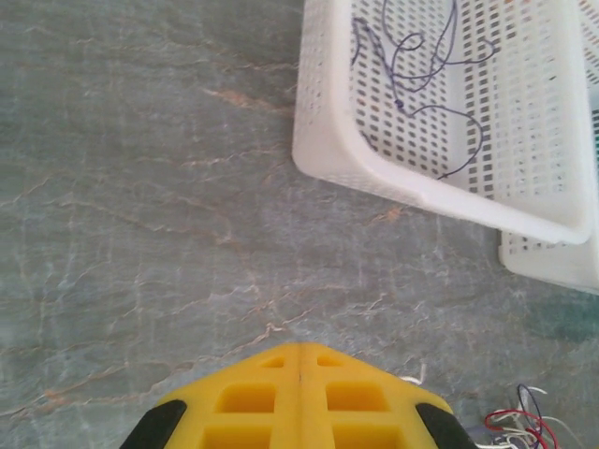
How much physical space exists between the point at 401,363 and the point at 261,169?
194 millimetres

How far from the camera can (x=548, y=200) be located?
0.307 m

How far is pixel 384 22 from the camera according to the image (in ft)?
1.146

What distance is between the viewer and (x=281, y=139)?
0.277m

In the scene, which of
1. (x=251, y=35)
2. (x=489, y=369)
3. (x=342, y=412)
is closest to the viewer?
(x=342, y=412)

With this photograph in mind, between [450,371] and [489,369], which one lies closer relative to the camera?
[450,371]

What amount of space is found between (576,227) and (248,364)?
307 millimetres

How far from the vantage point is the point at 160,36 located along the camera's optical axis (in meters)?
0.241

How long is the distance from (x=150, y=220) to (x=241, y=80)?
122mm

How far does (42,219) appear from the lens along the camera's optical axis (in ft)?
0.627

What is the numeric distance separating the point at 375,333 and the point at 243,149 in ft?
0.577

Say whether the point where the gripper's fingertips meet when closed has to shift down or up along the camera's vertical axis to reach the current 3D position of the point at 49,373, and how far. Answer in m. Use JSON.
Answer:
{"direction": "down", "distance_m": 0.040}

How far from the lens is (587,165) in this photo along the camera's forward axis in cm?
30.1

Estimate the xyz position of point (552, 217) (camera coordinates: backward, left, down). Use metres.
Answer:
(-0.299, -0.211, -0.006)

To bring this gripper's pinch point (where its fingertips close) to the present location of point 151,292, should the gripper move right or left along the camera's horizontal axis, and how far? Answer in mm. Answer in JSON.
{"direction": "left", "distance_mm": 85}

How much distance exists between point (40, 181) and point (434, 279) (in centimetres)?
31.1

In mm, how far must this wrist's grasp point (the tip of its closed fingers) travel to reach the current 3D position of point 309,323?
175

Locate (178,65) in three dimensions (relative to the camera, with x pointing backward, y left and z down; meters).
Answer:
(-0.244, 0.078, -0.107)

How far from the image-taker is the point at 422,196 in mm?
190

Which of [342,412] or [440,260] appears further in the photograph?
[440,260]

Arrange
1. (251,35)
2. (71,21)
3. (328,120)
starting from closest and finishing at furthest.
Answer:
1. (328,120)
2. (71,21)
3. (251,35)

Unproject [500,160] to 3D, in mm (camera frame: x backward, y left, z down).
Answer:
(-344, -193, -61)

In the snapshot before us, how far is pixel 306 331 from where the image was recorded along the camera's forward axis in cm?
26.2

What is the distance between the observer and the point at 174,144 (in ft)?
0.767

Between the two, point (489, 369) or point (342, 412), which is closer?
point (342, 412)

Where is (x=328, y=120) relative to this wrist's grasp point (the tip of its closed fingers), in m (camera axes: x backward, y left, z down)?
(-0.078, -0.014, -0.084)

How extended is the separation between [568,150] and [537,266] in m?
0.114
